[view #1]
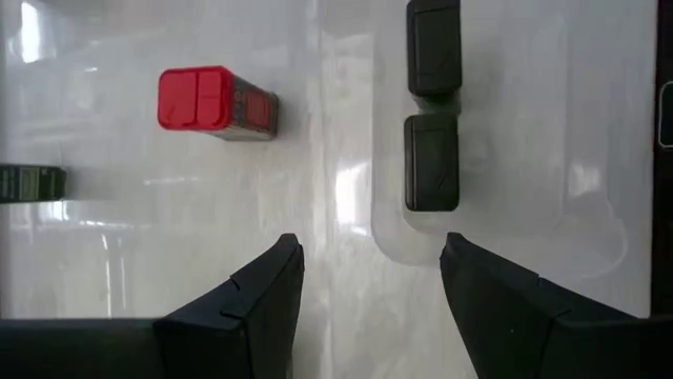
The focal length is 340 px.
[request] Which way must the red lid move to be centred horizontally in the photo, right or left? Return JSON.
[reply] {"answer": "right"}
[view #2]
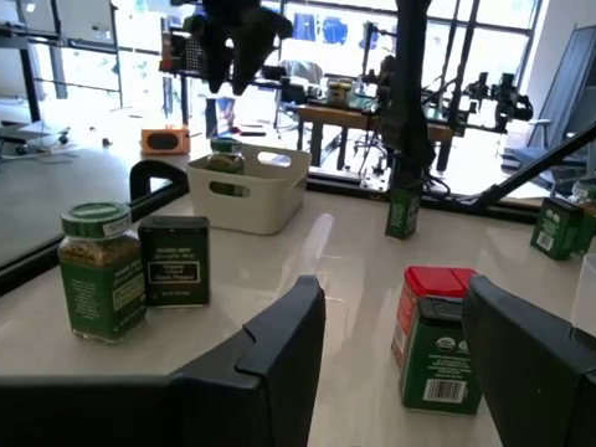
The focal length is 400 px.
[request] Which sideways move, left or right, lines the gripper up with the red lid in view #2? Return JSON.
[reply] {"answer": "right"}
